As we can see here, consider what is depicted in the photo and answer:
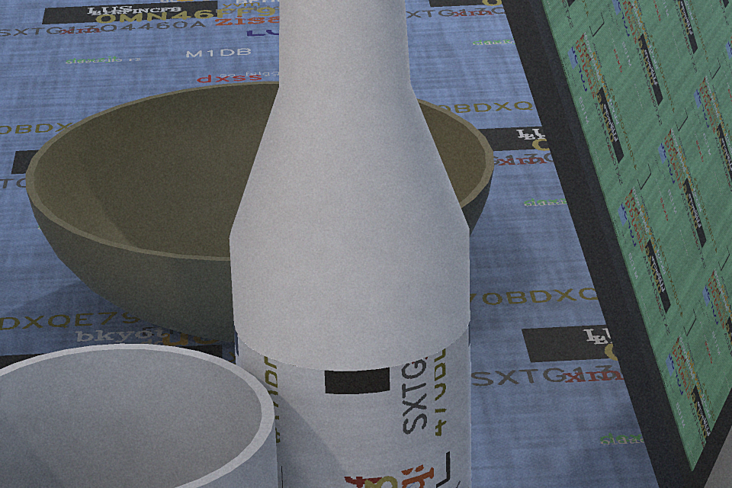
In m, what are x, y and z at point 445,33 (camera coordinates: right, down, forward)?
(0.039, -0.104, 1.121)

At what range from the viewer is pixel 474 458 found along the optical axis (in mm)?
738

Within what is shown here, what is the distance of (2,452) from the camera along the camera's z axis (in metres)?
0.57

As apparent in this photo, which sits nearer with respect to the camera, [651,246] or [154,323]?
[651,246]

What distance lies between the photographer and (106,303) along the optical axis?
33.49 inches

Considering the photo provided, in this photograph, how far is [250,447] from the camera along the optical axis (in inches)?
20.68

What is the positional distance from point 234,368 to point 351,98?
76 millimetres

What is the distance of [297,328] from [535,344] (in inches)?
10.85

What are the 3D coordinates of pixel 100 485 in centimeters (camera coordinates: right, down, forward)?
(-6.9, 6.3, 58.8)

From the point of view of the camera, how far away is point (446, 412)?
566 millimetres

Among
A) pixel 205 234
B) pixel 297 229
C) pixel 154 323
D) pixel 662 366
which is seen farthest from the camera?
pixel 205 234

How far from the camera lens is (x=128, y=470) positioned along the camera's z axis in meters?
0.59

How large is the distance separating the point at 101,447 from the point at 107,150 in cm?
31.3

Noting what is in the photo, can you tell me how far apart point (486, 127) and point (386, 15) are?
1.558 feet

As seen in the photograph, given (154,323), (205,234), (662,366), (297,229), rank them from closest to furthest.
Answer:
(297,229) → (662,366) → (154,323) → (205,234)

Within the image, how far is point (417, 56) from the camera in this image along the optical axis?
3.578 feet

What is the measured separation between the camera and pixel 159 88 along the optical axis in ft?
3.48

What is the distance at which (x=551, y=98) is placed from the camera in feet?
2.11

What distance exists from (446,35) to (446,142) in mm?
254

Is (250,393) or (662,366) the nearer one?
(250,393)

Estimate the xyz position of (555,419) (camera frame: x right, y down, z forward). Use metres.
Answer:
(0.064, 0.059, 0.760)

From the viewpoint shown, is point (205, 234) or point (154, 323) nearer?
point (154, 323)

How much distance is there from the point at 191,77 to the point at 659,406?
45.4 centimetres
